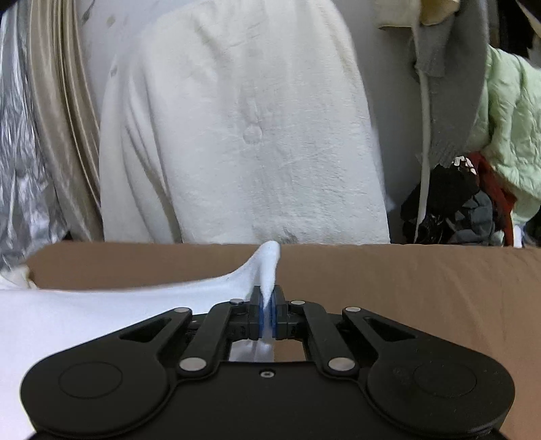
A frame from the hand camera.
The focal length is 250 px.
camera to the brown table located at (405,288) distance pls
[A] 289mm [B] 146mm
[A] 289mm
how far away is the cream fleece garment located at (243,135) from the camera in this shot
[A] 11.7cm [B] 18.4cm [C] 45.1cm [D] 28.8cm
[C] 45.1cm
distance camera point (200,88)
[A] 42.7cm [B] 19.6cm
[A] 42.7cm
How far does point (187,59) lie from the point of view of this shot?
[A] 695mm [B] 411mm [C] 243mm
[B] 411mm
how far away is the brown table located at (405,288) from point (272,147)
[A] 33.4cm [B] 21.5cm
[A] 33.4cm
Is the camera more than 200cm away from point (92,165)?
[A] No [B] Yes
[A] No
